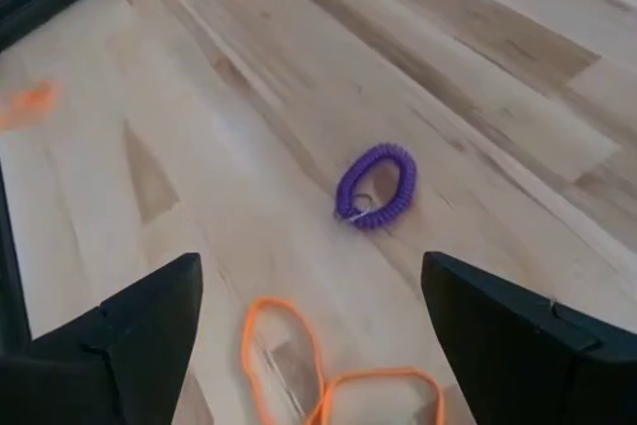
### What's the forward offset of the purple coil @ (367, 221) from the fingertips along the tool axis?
roughly 0.118 m

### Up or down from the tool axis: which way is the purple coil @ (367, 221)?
down

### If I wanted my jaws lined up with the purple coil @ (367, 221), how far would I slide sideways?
0.038 m right

